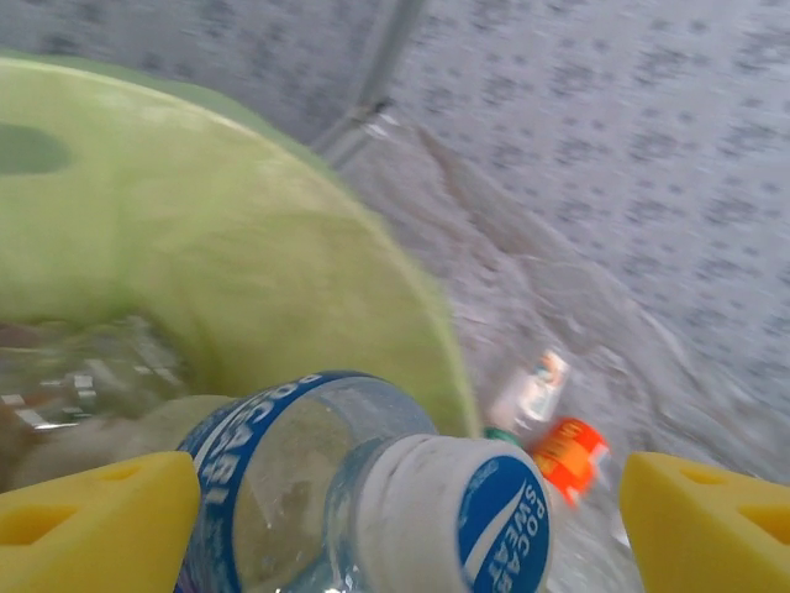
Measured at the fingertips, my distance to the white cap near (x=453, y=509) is 0.015 m.
